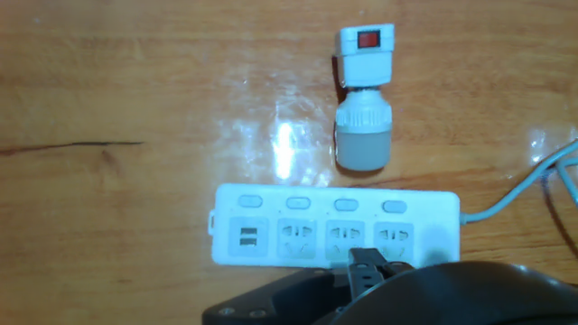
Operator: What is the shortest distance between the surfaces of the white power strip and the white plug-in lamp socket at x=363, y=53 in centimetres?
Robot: 1.6 cm.
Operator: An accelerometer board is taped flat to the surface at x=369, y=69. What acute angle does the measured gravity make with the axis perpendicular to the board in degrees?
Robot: 29°.
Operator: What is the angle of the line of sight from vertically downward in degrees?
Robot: 6°.
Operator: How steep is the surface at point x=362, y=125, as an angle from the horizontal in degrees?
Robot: 15°.
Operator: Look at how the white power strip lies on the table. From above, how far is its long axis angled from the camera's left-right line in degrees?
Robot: 2°.
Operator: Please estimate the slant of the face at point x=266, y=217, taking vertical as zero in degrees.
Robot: 89°.
